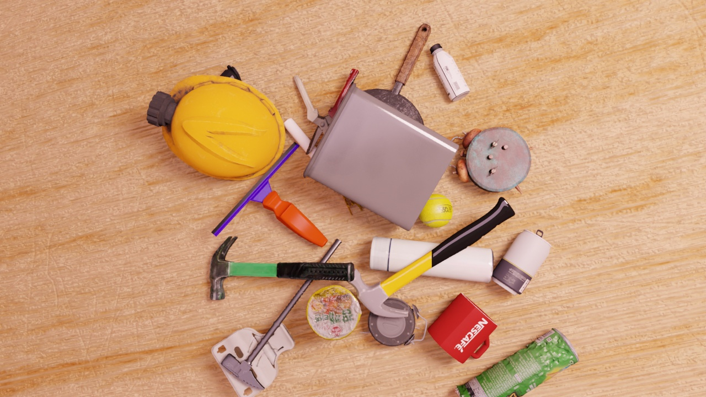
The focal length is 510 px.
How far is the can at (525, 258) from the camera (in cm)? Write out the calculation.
Endpoints: (542, 231), (503, 288)
Physical size ~ 13.0 cm
Size in the image = sqrt((542 - 503)**2 + (288 - 231)**2) = 69 px
Distance from the camera = focal length * physical size / size in the image = 510 * 13.0 / 69 = 96.1 cm
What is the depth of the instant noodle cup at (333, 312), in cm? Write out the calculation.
Endpoints: (306, 312), (361, 312)
Physical size ~ 10.6 cm
Size in the image = 361 - 306 = 55 px
Distance from the camera = focal length * physical size / size in the image = 510 * 10.6 / 55 = 98.3 cm
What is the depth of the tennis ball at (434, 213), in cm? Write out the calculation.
Endpoints: (445, 196), (429, 226)
Physical size ~ 6.6 cm
Size in the image = sqrt((445 - 429)**2 + (226 - 196)**2) = 34 px
Distance from the camera = focal length * physical size / size in the image = 510 * 6.6 / 34 = 99.0 cm
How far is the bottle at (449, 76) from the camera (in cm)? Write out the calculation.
Endpoints: (434, 44), (461, 98)
Physical size ~ 11.9 cm
Size in the image = sqrt((461 - 434)**2 + (98 - 44)**2) = 60 px
Distance from the camera = focal length * physical size / size in the image = 510 * 11.9 / 60 = 101.2 cm
